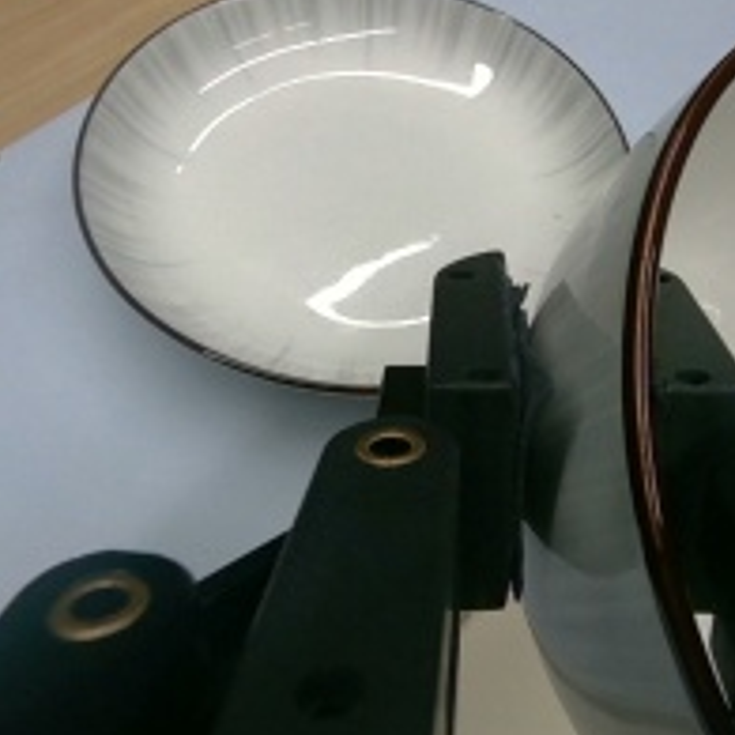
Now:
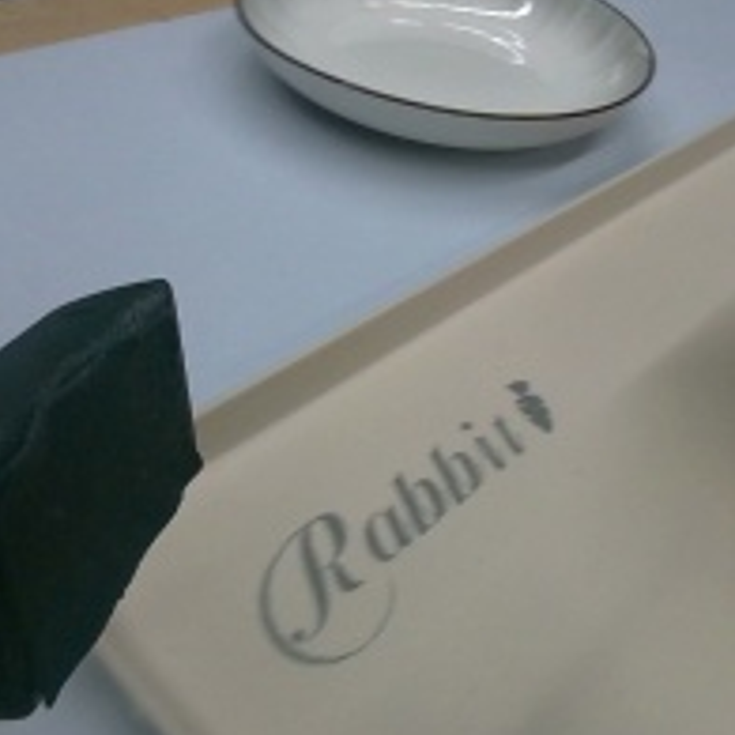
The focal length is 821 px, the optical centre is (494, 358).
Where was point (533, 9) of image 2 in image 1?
[475, 62]
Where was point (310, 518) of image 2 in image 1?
out of view
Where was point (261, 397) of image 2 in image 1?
out of view
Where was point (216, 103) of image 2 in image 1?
[81, 320]
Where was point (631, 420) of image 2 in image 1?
out of view
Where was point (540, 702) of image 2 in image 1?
out of view
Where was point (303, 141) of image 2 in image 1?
[199, 376]
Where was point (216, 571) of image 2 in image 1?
out of view
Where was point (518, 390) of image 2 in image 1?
out of view
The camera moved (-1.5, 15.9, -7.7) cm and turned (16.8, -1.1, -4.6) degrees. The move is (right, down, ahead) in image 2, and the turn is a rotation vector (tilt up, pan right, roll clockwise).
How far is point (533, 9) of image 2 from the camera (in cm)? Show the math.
Match in image 1: (475, 62)
Lens distortion: small
Without the rotation = (475, 62) rotated by (-16.8, 1.1, 4.6) degrees = (505, 314)
Parallax in y = 314 - 9 = 305 px
Pixels from centre = 314 - 358 = -44 px
Depth = (focal length * move down - pixels from centre * move ahead) / parallax = (821 * 15.9 - (-44) * (-7.7)) / 305 = (13053.9 - 338.8) / 305 = 12715.1 / 305 = 41.7 cm
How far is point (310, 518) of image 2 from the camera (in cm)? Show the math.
Match in image 1: out of view, so can't triangulate
Estimated depth ≈ 19.5 cm
